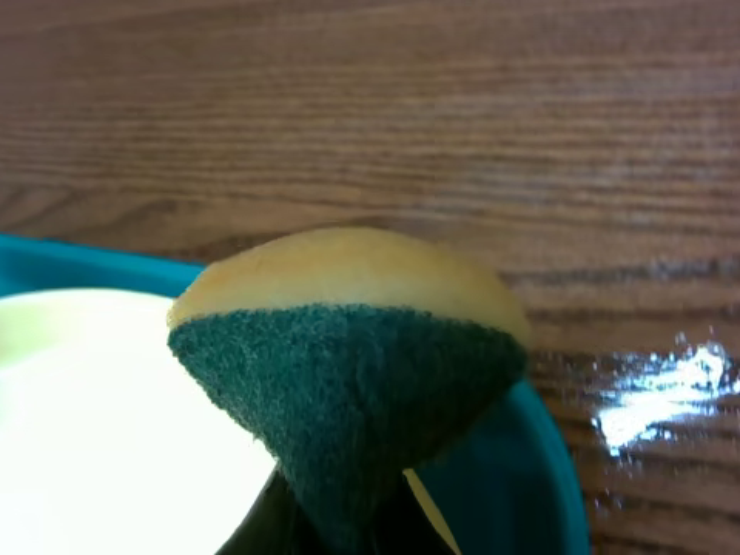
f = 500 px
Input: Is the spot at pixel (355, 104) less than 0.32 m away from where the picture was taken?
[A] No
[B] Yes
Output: B
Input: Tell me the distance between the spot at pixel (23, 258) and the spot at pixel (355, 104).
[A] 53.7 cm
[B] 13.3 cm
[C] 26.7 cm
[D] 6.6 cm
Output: B
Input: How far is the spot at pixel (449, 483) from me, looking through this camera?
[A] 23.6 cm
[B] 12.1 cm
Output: B
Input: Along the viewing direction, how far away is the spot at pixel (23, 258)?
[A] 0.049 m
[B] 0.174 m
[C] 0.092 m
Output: B
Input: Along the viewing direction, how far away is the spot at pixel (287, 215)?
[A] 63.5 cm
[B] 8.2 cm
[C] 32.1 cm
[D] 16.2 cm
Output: D
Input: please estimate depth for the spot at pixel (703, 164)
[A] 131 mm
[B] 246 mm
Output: A
